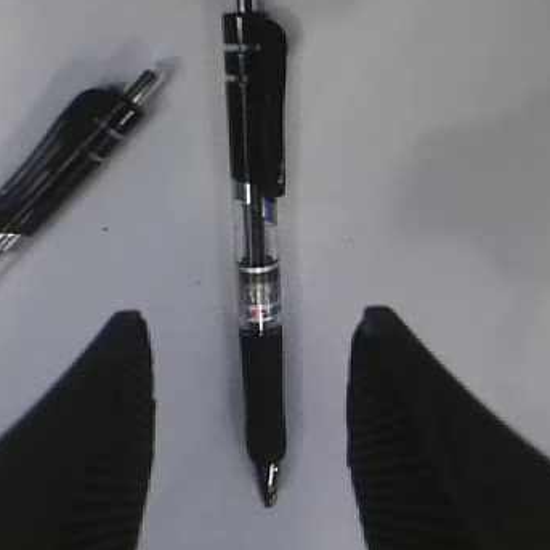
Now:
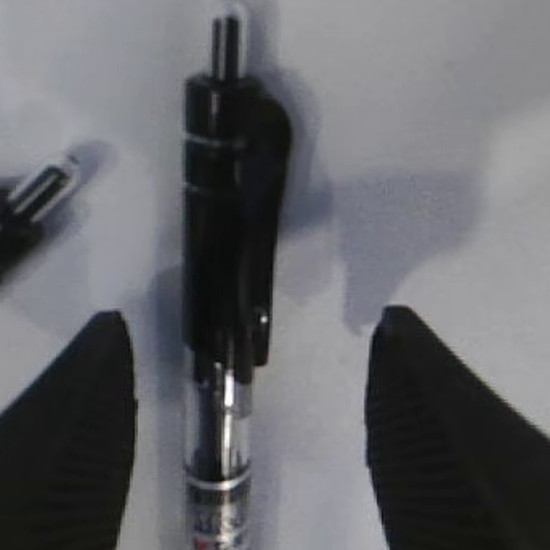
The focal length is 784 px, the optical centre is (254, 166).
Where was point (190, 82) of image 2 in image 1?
[225, 14]
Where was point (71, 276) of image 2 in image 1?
[161, 142]
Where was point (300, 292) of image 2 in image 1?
[302, 148]
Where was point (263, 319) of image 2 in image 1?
[281, 165]
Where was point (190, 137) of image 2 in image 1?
[227, 47]
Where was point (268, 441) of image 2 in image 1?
[289, 251]
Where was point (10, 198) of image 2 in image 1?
[126, 89]
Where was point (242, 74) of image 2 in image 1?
[255, 9]
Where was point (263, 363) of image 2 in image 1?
[283, 193]
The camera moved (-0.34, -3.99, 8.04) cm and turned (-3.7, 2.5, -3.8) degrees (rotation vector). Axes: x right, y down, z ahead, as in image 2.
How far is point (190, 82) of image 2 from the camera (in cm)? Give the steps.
Match in image 1: (225, 14)
Lens distortion: small
With the camera's turn undone = (225, 14) rotated by (3.7, -2.5, 3.8) degrees = (202, -42)
Disparity in y = -42 - 82 = -124 px
Pixels from centre = -42 - 166 = -208 px
Depth = (focal length * move down - pixels from centre * move ahead) / disparity = (784 * (-3.99) - (-208) * 8.04) / (-124) = (-3128.16 - (-1672.32)) / (-124) = -1455.84 / (-124) = 11.7 cm
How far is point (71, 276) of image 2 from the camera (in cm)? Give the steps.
Match in image 1: (161, 142)
Lens distortion: small
With the camera's turn undone = (161, 142) rotated by (3.7, -2.5, 3.8) degrees = (129, 84)
Disparity in y = 84 - 276 = -192 px
Pixels from centre = 84 - 166 = -82 px
Depth = (focal length * move down - pixels from centre * move ahead) / disparity = (784 * (-3.99) - (-82) * 8.04) / (-192) = (-3128.16 - (-659.28)) / (-192) = -2468.88 / (-192) = 12.9 cm
